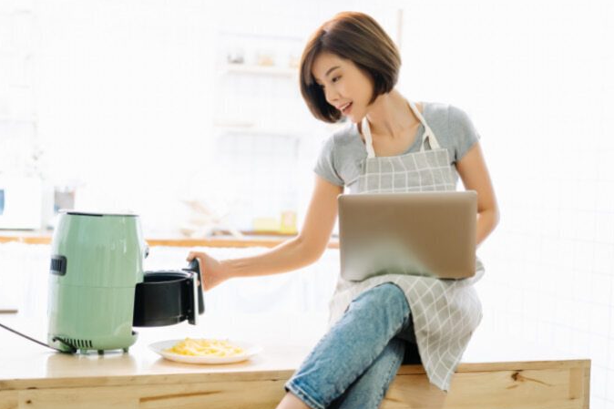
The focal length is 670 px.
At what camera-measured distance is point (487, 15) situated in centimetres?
311

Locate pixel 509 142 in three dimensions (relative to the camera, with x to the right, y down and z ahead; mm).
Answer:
(873, -267, 2882)

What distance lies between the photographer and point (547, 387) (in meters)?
1.39

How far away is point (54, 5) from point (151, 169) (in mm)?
1044

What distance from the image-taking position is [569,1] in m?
2.53

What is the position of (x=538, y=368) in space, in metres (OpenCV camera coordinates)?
(0.48, 0.34, 1.38)

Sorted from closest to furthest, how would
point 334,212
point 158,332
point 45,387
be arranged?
point 45,387, point 158,332, point 334,212

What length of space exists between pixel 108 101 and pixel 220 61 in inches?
26.9

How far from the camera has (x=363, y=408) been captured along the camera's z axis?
3.84ft

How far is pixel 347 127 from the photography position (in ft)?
5.84

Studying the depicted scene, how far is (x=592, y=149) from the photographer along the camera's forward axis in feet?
7.70

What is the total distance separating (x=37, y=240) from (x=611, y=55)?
8.44 ft

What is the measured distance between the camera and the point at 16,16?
11.8 ft

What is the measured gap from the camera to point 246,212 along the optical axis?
4068 millimetres

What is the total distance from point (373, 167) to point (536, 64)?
138cm

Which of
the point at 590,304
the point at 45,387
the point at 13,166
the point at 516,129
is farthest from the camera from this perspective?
the point at 13,166

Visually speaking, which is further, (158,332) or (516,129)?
(516,129)

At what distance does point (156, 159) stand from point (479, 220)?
263 centimetres

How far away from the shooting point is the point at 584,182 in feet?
7.83

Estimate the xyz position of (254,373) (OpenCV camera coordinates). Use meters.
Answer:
(-0.09, 0.30, 1.19)

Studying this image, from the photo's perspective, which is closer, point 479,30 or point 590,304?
point 590,304

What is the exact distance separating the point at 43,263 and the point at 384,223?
7.68 feet

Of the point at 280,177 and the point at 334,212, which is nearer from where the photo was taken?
the point at 334,212
